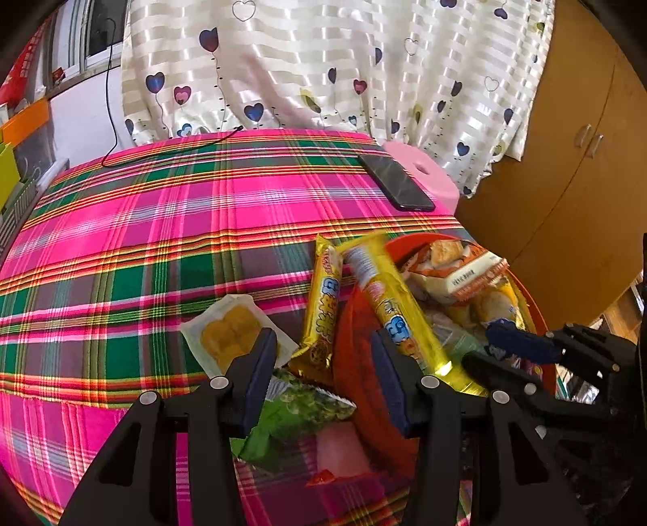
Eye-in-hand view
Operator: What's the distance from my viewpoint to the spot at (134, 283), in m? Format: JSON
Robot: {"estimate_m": 0.186}
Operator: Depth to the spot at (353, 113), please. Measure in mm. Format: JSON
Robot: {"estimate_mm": 591}
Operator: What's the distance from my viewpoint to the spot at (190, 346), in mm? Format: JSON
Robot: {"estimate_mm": 159}
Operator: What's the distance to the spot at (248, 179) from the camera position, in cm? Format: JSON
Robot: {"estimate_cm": 31.9}
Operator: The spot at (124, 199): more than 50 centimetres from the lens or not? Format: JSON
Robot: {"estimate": false}
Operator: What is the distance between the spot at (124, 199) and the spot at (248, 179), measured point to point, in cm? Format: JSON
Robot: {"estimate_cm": 18.7}
